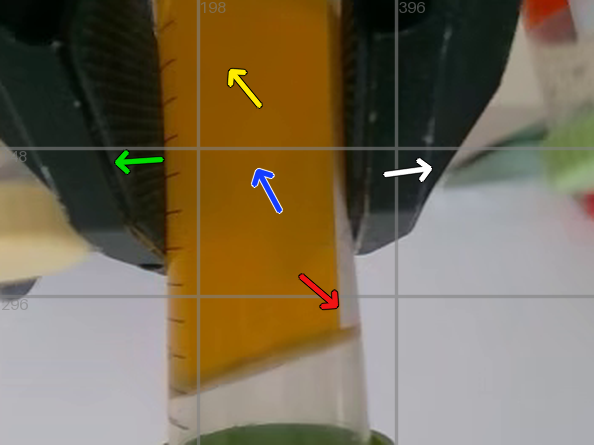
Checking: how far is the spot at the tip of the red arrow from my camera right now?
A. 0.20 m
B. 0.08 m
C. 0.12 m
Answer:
B. 0.08 m
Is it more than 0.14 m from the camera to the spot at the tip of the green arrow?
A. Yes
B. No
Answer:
B. No
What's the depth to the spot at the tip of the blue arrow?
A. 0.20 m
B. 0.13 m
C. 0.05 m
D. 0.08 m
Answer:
D. 0.08 m
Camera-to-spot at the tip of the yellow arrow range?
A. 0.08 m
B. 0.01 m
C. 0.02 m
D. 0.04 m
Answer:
A. 0.08 m
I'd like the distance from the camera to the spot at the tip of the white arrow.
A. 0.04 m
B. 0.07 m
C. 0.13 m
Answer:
B. 0.07 m
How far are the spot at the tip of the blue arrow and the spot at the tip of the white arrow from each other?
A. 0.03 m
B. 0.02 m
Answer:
B. 0.02 m
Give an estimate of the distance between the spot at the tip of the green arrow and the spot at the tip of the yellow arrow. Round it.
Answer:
0.02 m
